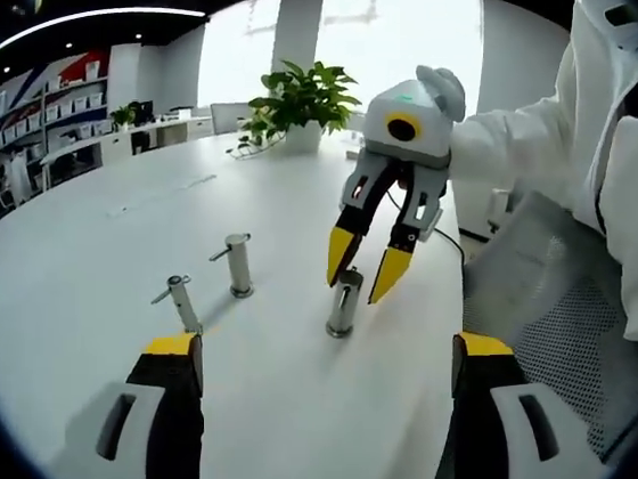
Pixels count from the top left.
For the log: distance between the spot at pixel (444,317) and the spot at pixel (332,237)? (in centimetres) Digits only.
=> 16.2
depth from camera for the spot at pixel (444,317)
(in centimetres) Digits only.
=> 23.6
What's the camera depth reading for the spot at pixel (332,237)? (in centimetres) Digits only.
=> 20.5
